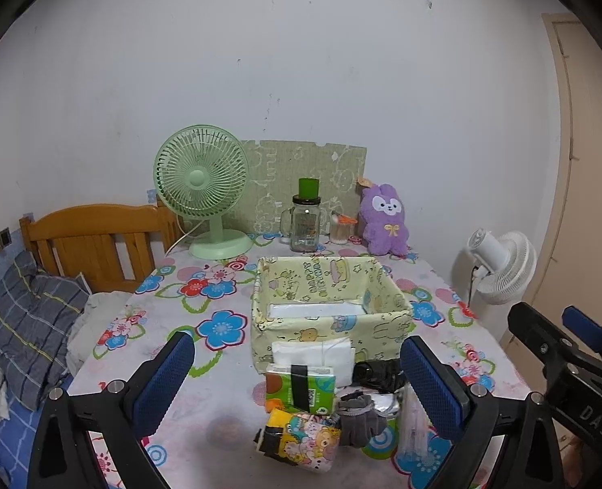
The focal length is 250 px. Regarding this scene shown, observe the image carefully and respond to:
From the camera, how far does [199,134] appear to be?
0.442 m

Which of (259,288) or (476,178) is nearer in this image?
(259,288)

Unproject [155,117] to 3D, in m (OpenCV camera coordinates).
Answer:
(-0.439, -0.400, 0.594)

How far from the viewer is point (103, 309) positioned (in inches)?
19.50

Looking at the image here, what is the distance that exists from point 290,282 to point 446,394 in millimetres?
347

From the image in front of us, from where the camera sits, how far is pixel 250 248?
2.150 ft

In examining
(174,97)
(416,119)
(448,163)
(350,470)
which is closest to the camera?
(350,470)

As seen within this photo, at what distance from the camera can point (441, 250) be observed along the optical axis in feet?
2.746

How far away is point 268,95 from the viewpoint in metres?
0.614

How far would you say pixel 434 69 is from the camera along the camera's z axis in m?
0.584

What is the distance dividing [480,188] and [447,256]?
30.4cm

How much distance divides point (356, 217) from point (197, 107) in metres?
0.594

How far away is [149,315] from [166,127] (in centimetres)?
55.7

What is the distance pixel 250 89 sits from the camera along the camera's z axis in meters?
0.601

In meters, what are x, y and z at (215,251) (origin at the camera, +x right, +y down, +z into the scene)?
(-0.214, 0.015, 0.596)

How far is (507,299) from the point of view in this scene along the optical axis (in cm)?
60.5

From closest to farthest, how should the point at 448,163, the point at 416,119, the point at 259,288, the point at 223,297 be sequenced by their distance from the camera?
1. the point at 259,288
2. the point at 223,297
3. the point at 416,119
4. the point at 448,163

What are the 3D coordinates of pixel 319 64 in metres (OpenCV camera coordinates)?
(0.055, -0.525, 0.582)

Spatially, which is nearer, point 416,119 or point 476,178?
point 416,119

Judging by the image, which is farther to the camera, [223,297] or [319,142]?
[319,142]

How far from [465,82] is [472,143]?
0.236 metres

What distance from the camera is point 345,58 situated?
1.890 feet

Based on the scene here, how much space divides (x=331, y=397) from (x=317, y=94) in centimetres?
71.4
